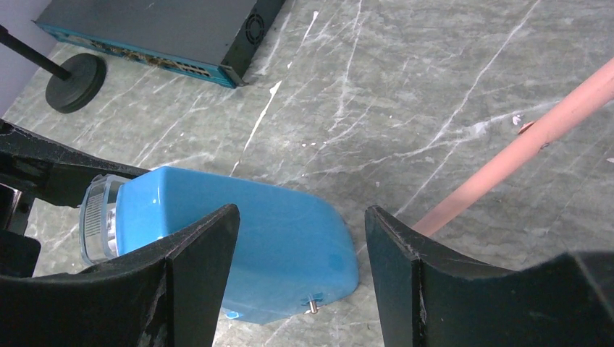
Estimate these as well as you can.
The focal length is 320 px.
### How far is the spot at (225, 90) away from the spot at (145, 217), in millimeters? Tell me briefly.
~317 millimeters

### Please report the distance between the lens and the spot at (379, 96). Measure in millimeters. Tell me briefly.
It's about 343 millimeters away.

### If you measured from the camera, how much farther would the spot at (182, 152) be than the spot at (577, 28), in millimeters? Tell me briefly.
Something like 95 millimeters.

### Depth of the spot at (225, 90) from the viewer, in millimeters? Tell me briefly.
414 millimeters.

### How far does the camera sit from the spot at (145, 217), in millimeters? Tell me briefly.
The camera is 128 millimeters from the spot at (145, 217).

### What's the range from the camera to the spot at (250, 61), in millimeters? Tell me briefly.
Roughly 419 millimeters from the viewpoint.

### What is the distance between the camera and the spot at (596, 50), in millimeters? Tell me briefly.
I'd say 291 millimeters.

